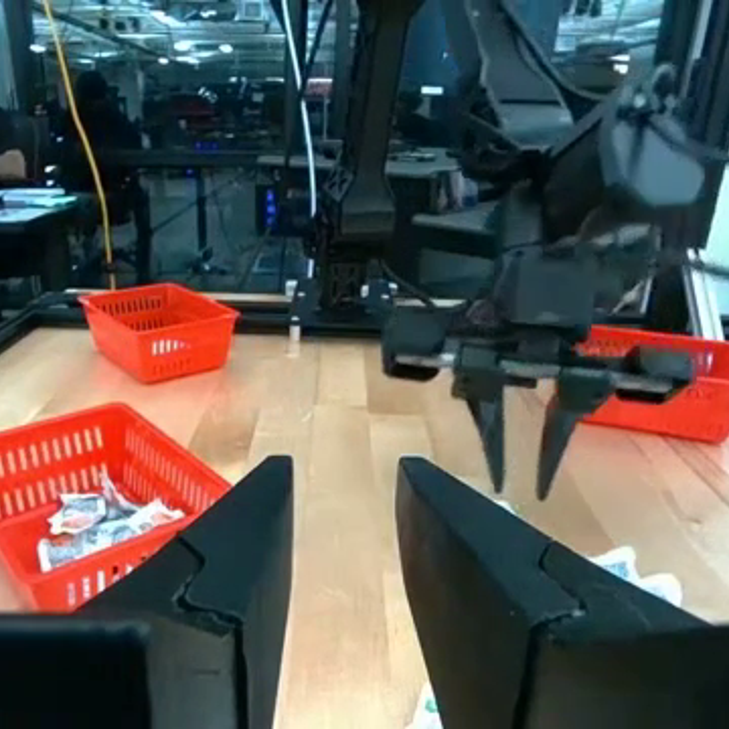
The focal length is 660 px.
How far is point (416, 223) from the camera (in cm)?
118.1
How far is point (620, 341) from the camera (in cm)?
60.5
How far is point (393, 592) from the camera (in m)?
0.359
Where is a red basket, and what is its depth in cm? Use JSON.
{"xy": [150, 345], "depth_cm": 61.1}
